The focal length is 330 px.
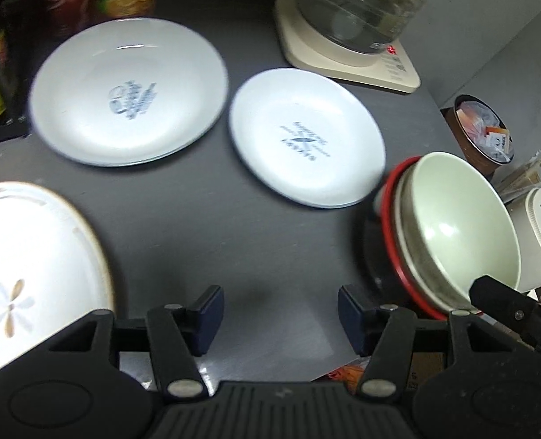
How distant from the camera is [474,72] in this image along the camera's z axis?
2.695 ft

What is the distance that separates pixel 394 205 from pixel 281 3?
1.140ft

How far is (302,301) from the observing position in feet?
0.945

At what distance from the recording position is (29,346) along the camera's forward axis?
0.644ft

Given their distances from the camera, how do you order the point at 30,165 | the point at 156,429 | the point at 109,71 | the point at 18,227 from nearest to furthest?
the point at 156,429 < the point at 18,227 < the point at 30,165 < the point at 109,71

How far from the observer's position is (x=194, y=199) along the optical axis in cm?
29.0

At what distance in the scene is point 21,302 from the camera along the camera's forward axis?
204 mm

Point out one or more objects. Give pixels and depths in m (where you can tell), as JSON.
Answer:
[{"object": "large white plate", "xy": [128, 91], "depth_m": 0.302}, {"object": "flower-patterned plate", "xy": [15, 273], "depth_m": 0.209}, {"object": "dark countertop", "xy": [206, 211], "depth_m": 0.290}, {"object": "smaller white plate", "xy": [308, 137], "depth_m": 0.346}, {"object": "glass kettle", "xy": [368, 2]}]

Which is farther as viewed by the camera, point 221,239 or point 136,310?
point 221,239

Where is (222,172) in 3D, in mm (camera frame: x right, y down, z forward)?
(-45, -44, 307)

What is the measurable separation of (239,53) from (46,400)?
0.402 metres

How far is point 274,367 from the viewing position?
0.857 feet

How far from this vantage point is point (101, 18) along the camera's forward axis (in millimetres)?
291

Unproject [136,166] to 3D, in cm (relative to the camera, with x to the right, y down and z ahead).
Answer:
(-12.2, -4.8, 28.3)

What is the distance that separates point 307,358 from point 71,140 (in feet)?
0.941

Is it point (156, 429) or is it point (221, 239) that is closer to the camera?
point (156, 429)

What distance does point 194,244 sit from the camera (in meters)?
0.276

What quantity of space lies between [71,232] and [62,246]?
16mm
